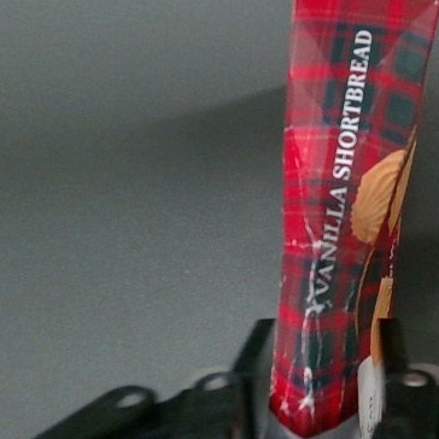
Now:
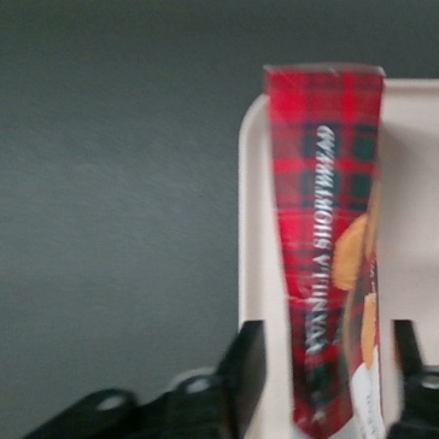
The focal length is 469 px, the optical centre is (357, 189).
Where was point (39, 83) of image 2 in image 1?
hidden
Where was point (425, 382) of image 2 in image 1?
on the gripper
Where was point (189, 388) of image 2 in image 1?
on the gripper
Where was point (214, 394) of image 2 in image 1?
on the gripper
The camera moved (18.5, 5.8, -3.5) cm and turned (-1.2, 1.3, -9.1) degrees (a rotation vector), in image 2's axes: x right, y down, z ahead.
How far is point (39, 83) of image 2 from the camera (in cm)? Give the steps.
In image 1: hidden, so can't triangulate
Depth ~ 25.7 cm
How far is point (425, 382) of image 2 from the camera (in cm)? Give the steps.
In image 1: it moves with the camera, so can't triangulate
Depth ~ 11.4 cm
